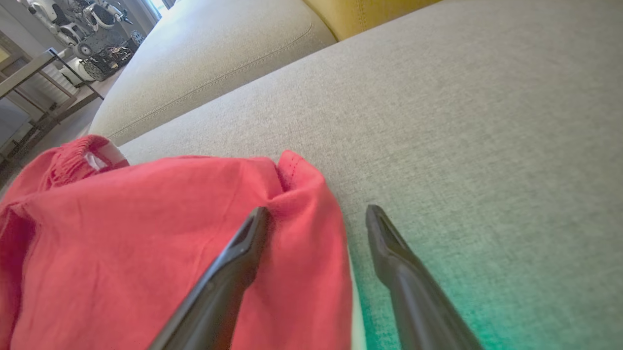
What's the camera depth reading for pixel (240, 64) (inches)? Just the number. 17.4
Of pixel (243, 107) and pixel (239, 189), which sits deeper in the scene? pixel (243, 107)
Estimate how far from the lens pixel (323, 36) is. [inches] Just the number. 18.3
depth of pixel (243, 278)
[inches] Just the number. 3.1
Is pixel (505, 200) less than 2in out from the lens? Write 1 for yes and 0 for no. 0
